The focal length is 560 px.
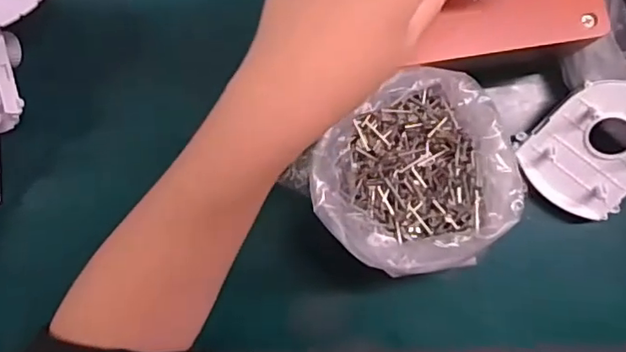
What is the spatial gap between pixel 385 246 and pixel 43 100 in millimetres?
266

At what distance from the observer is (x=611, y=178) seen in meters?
0.359

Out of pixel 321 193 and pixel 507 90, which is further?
pixel 507 90

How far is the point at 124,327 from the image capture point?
11.46 inches

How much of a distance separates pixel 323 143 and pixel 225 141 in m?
0.061

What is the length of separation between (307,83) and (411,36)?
5.3cm

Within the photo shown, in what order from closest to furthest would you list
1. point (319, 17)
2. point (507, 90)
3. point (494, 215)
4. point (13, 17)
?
point (319, 17)
point (494, 215)
point (13, 17)
point (507, 90)

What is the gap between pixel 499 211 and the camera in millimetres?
301

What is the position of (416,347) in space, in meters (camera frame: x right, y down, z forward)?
(0.066, 0.110, 0.384)

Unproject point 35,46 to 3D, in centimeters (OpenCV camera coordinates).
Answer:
(-20.3, -9.4, 38.5)

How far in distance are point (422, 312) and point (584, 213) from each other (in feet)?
0.390

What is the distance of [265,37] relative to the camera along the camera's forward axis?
0.253 metres

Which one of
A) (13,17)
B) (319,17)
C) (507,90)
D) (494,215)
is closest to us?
(319,17)

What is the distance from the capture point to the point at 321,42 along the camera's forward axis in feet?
0.798

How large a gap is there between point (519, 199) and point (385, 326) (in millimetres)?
136

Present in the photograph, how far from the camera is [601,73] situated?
351 millimetres

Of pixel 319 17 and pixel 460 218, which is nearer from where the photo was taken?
pixel 319 17

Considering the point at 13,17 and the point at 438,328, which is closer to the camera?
the point at 13,17

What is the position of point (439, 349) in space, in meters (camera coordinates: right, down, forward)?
(0.081, 0.111, 0.385)

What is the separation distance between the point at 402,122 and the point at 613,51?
0.138 metres

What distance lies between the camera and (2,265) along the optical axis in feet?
1.288

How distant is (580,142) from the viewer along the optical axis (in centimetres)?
35.6

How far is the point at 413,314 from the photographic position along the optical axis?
385 mm
